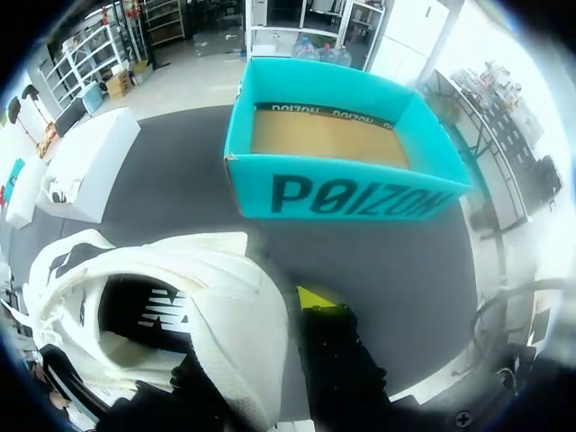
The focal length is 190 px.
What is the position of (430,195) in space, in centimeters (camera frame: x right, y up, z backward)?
(23.5, 3.4, -23.3)

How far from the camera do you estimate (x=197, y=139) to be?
0.38 metres

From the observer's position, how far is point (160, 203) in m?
0.32

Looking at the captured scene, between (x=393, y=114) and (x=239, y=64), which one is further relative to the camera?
(x=239, y=64)

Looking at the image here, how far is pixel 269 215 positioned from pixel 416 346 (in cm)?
39.9

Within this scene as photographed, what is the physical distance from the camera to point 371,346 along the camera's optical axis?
9.76 inches

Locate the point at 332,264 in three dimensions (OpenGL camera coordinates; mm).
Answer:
(83, -78, -301)

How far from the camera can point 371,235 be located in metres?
0.33

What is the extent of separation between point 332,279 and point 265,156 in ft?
0.72

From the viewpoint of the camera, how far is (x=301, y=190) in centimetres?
23.4

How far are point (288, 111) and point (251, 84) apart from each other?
129mm

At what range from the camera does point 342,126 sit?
1.364 ft

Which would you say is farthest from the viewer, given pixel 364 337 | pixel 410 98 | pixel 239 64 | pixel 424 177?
pixel 239 64

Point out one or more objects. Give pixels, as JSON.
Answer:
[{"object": "shoe", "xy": [226, 307]}]

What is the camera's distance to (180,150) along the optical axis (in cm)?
36.7

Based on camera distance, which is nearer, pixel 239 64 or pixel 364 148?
pixel 364 148

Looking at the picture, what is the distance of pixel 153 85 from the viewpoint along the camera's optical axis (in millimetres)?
1729

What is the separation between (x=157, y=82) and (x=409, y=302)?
128.30 inches
